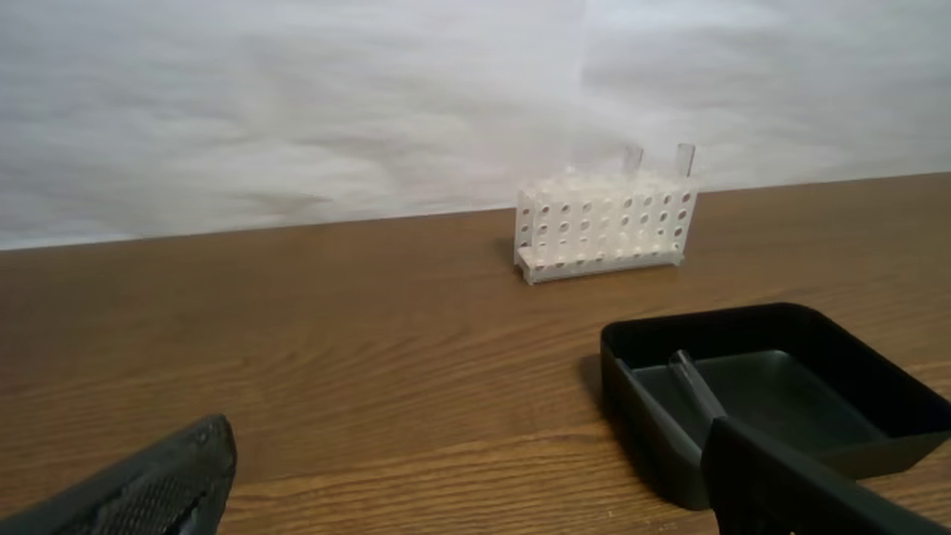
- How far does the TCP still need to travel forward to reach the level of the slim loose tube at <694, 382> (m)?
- 0.217 m
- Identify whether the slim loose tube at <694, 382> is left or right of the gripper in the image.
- Right
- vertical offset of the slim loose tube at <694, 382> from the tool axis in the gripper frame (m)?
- 0.158 m down
